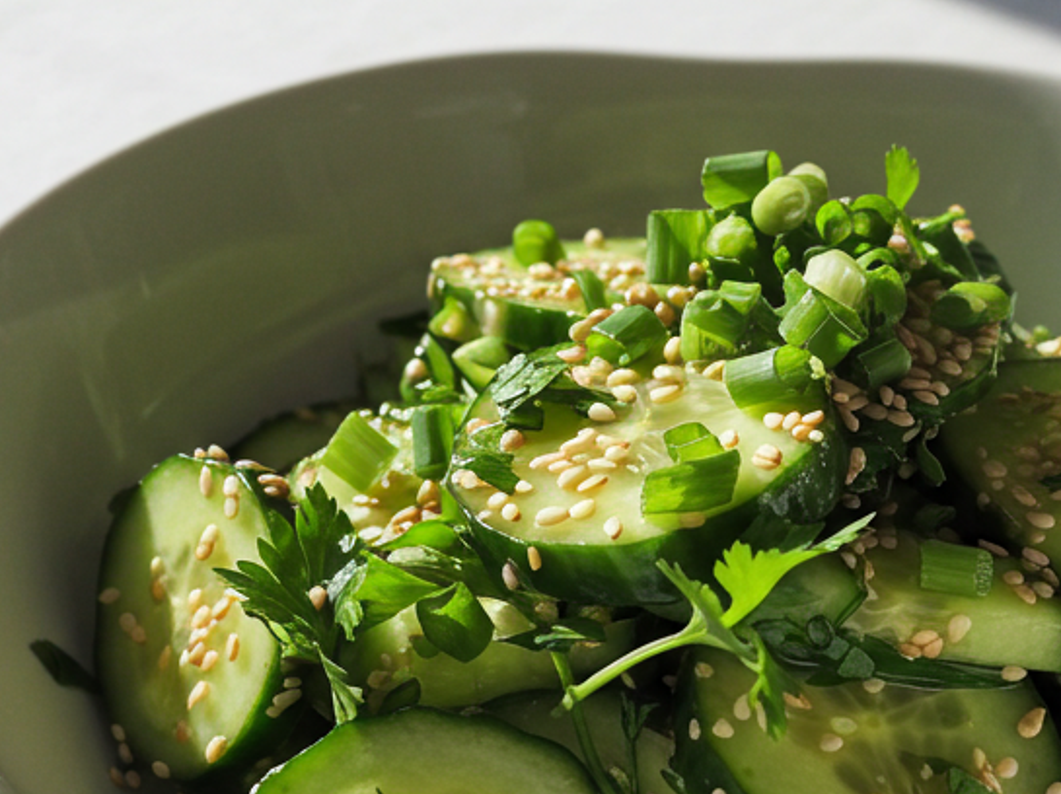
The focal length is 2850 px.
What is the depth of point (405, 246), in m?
0.438
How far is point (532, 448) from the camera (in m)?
0.349
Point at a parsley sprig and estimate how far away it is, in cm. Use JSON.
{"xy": [729, 623], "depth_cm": 31.8}
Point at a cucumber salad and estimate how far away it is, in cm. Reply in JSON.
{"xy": [723, 586], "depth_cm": 32.3}
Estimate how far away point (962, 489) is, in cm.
36.0
